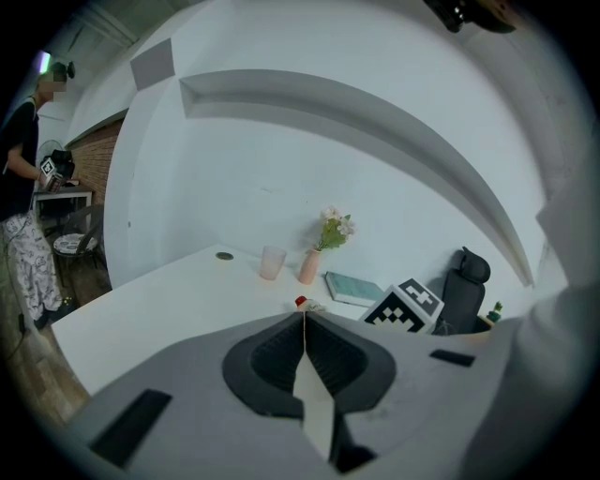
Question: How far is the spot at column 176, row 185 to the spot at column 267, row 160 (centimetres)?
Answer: 49.8 cm

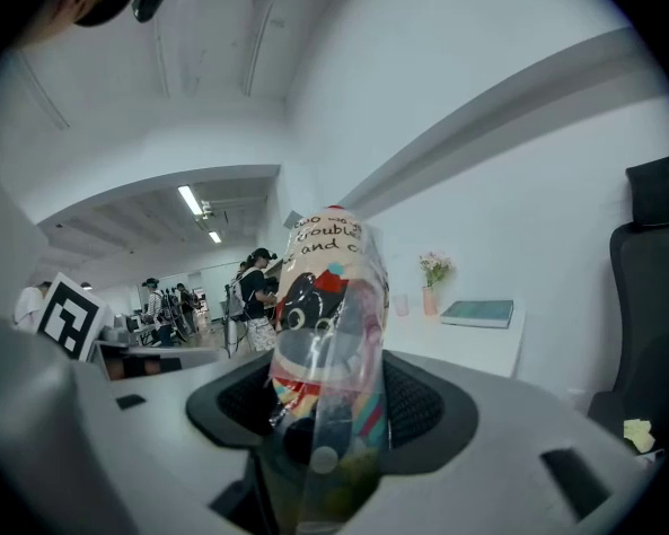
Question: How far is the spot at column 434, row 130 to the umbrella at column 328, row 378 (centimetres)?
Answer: 80.1 cm

